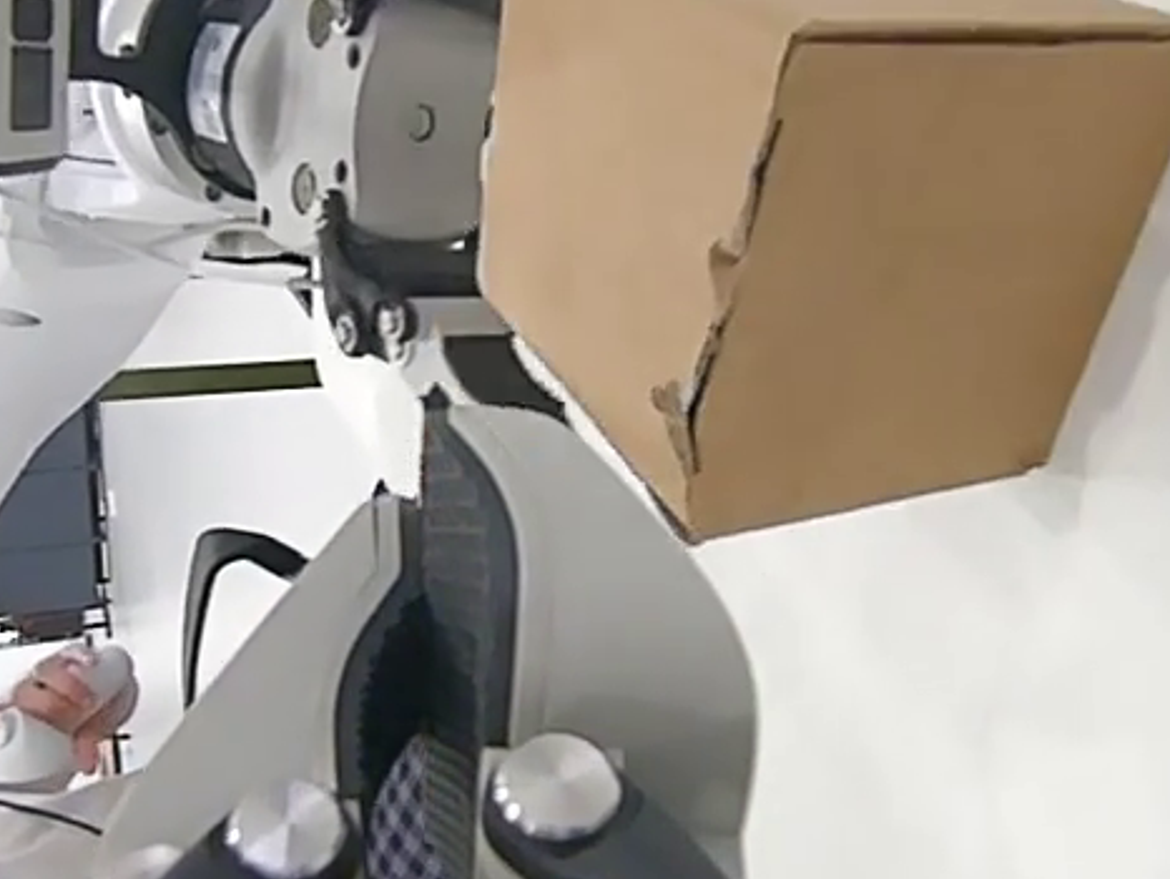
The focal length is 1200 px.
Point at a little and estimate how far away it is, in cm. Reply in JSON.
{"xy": [749, 269], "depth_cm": 16.8}
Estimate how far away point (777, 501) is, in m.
0.19
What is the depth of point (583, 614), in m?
0.10
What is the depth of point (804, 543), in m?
0.30
